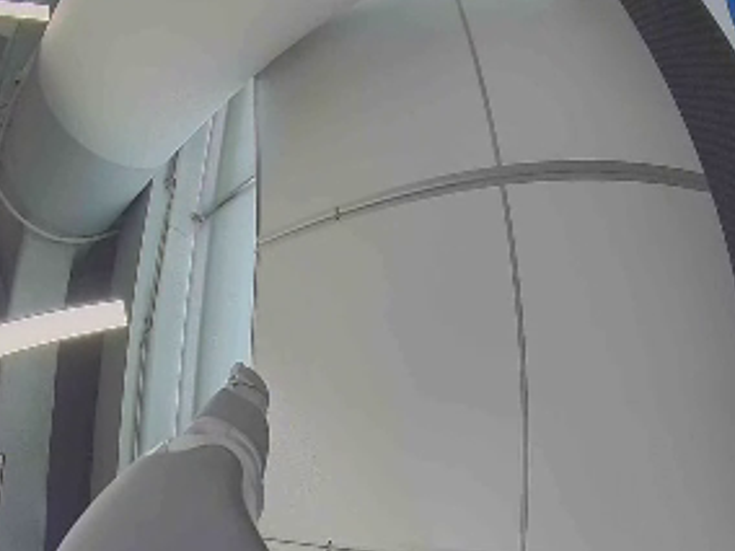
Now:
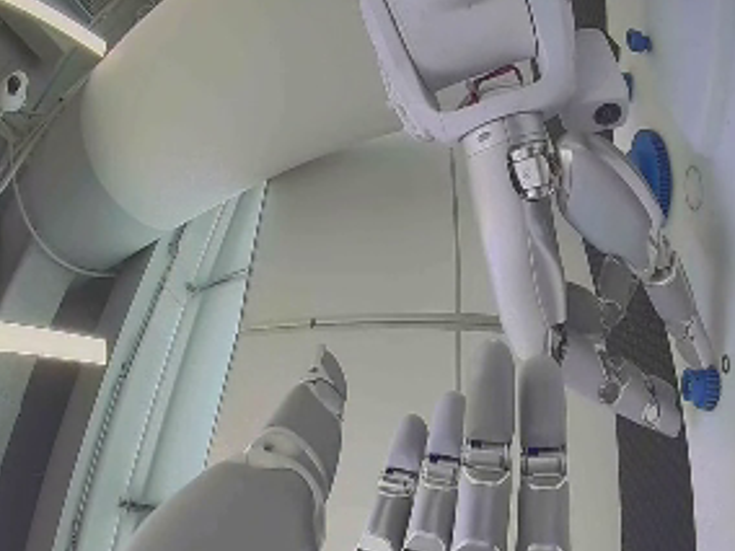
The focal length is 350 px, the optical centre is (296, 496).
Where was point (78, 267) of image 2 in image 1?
[78, 237]
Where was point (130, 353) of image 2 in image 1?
[149, 305]
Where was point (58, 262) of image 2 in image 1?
[56, 240]
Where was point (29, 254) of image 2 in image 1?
[26, 244]
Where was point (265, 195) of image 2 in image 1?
[255, 93]
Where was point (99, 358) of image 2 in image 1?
[120, 321]
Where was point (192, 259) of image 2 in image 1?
[192, 187]
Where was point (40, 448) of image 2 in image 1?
[81, 429]
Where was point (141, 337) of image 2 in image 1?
[156, 285]
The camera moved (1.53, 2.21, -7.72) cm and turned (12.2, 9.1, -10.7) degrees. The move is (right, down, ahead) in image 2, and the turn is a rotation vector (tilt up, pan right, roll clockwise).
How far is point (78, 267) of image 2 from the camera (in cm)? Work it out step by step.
Match in image 1: (78, 237)
Lens distortion: too large to triangulate
Depth by eye ≈ 149.2 cm
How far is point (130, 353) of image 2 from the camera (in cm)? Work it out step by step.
Match in image 1: (149, 305)
Lens distortion: too large to triangulate
Depth by eye ≈ 151.0 cm
